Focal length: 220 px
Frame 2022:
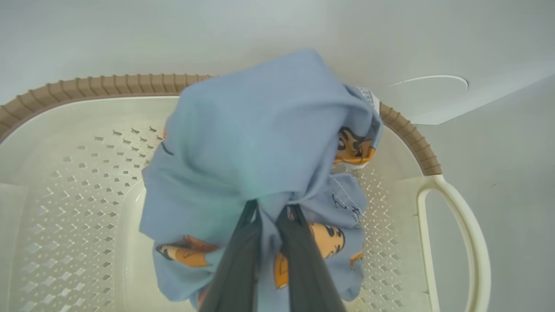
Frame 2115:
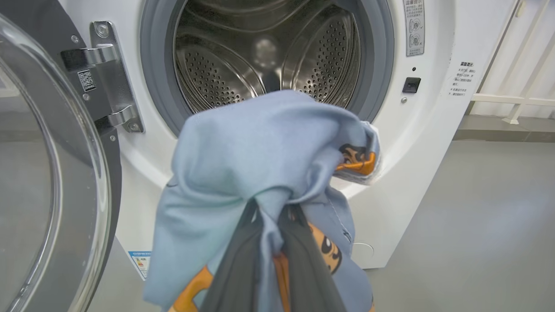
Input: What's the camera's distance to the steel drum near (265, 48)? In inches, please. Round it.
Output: approx. 24 inches
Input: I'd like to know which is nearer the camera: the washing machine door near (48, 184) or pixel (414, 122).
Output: the washing machine door near (48, 184)
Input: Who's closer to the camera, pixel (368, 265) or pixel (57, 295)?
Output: pixel (57, 295)
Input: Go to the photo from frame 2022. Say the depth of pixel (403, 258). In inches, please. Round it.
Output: approx. 7 inches
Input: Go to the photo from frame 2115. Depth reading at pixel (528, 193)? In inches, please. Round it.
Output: approx. 33 inches
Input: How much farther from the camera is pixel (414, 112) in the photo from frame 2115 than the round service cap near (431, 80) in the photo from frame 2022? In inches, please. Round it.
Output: 5 inches
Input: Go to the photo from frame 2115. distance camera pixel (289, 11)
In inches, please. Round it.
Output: approx. 21 inches
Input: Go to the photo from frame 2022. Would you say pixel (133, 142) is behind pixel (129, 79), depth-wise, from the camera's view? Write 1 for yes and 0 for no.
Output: 1
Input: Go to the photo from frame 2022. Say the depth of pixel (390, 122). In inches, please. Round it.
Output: approx. 6 inches
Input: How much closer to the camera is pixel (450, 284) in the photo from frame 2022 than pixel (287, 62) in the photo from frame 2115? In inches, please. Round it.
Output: 14 inches
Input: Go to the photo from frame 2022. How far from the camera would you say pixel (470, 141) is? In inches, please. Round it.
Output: approx. 14 inches
